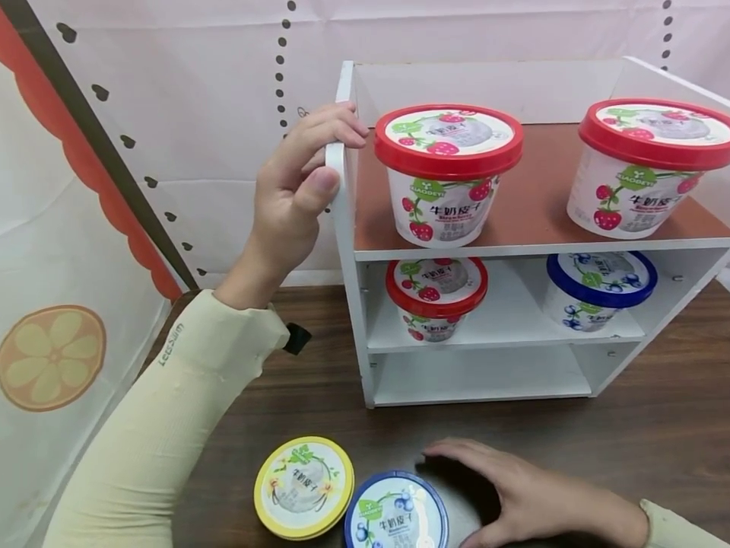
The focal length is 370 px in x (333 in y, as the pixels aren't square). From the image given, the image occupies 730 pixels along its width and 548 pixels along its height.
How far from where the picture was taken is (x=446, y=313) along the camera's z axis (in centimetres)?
35.2

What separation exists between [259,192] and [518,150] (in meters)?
0.18

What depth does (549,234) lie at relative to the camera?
282mm

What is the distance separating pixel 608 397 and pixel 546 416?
3.73 inches

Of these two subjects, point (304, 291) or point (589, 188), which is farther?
point (304, 291)

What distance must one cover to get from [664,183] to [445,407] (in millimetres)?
395

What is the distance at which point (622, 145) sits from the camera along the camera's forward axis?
0.23 m

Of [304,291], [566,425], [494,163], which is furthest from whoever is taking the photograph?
[304,291]

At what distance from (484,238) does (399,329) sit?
167 mm

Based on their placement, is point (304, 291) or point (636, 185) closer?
point (636, 185)

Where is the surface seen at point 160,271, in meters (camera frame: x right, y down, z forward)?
(-0.333, -0.004, 0.637)

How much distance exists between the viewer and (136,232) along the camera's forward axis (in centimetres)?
58.3

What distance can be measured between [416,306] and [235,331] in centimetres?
15.8

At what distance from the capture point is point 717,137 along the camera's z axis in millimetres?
217

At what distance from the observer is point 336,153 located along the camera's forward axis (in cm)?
23.8

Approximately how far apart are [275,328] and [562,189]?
0.29 meters

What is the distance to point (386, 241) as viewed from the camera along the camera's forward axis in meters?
0.29

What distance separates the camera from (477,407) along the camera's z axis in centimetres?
49.8

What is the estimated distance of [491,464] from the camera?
35.1 cm

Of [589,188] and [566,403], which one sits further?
[566,403]

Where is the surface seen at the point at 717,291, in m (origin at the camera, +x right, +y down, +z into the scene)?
(0.620, 0.033, 0.602)

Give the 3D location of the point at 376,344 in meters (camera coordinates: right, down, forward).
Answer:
(0.013, 0.083, 0.394)

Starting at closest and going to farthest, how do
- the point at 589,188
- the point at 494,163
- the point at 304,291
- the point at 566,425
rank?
the point at 494,163 < the point at 589,188 < the point at 566,425 < the point at 304,291
